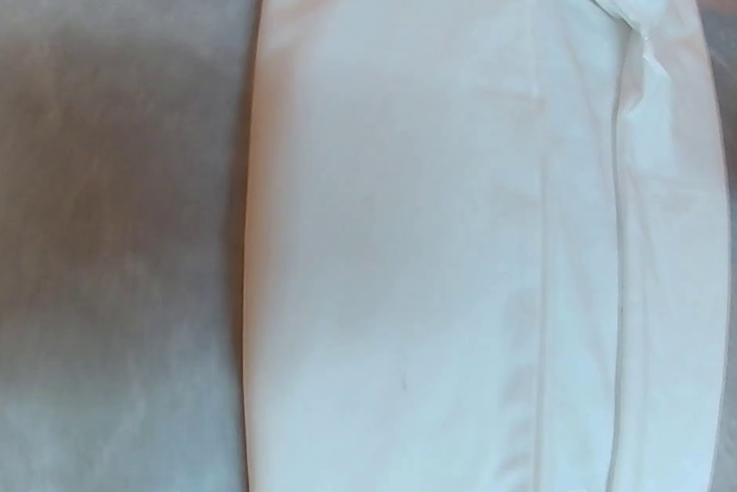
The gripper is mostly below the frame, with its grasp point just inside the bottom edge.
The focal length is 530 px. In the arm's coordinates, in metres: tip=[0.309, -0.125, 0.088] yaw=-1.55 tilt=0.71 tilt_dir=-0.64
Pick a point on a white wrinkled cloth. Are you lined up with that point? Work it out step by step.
White wrinkled cloth: pixel (487, 276)
Going straight down, the gripper lands at: (258, 403)
Gap right in the picture ~ 0.091 m
Gap up in the picture ~ 0.041 m
Picture right, in the arm's axes = (cos(yaw), sin(yaw)) = (cos(-1.55), sin(-1.55)) = (0.021, -1.000)
Picture up, in the arm's axes = (-sin(yaw), cos(yaw)) = (1.000, 0.021)
Move = gap right * picture right + gap up * picture up = 0.091 * (0.021, -1.000) + 0.041 * (1.000, 0.021) = (0.043, -0.090) m
Target = tip + move = (0.309, -0.125) + (0.043, -0.090) = (0.352, -0.215) m
Length of the move = sqrt(0.043**2 + (-0.090)**2) = 0.100 m
Lined up (within 0.02 m)? 0.100 >= 0.02, so no
